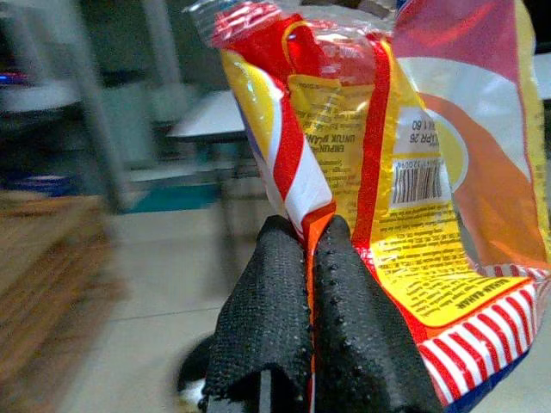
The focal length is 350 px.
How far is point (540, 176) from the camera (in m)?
0.13
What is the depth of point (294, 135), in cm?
8.4
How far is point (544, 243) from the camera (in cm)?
13.3
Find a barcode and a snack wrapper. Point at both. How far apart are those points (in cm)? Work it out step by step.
Barcode: pixel (416, 184), depth: about 13.3 cm
Snack wrapper: pixel (345, 139), depth: about 12.0 cm
Difference across the image: about 3.3 cm
Depth difference = 13.3 - 12.0 = 1.3 cm
Total distance = sqrt(difference across the image^2 + depth difference^2) = sqrt(3.3^2 + 1.3^2) = 3.5 cm
